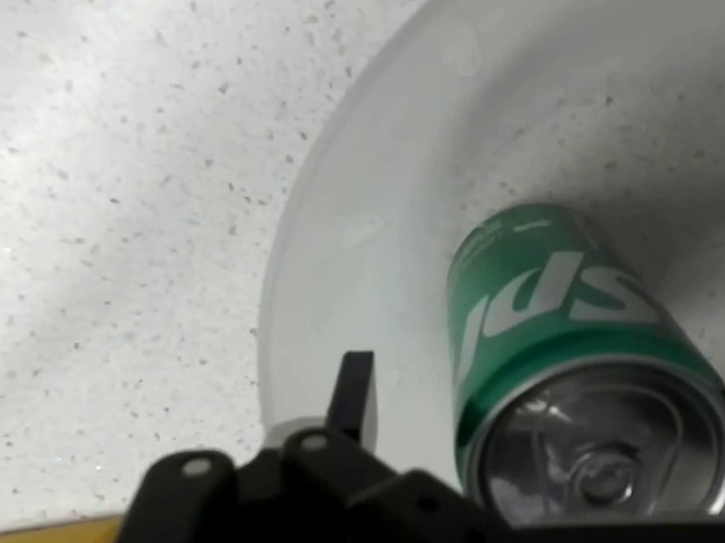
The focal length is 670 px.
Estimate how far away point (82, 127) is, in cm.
19.9
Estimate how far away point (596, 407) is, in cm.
12.4
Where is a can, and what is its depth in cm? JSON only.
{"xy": [599, 436], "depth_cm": 12.5}
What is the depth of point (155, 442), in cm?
23.8
